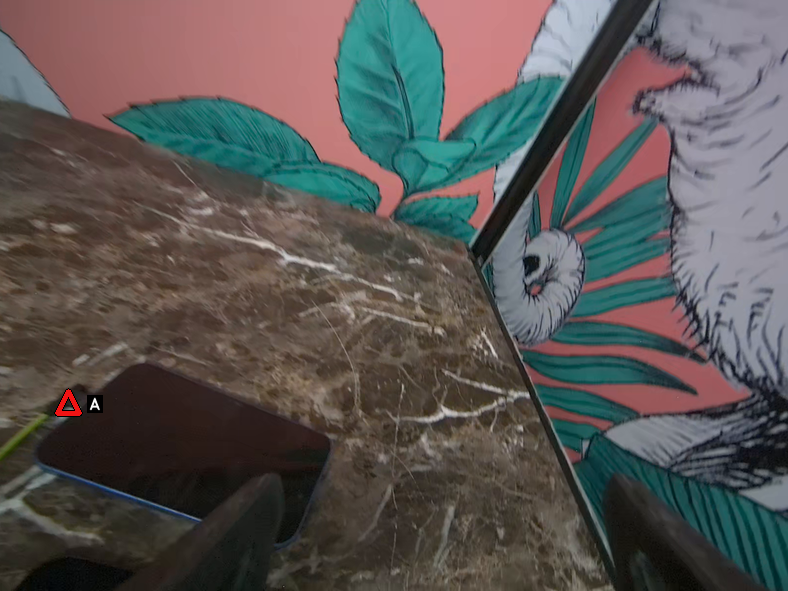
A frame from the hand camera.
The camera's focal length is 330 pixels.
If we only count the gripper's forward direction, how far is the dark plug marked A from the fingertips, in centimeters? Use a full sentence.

In the pointing direction, the distance still to close between the jaws and the dark plug marked A is 9.0cm.

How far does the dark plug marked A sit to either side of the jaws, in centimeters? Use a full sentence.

The lateral offset of the dark plug marked A from the gripper fingertips is 22.6cm to the left.

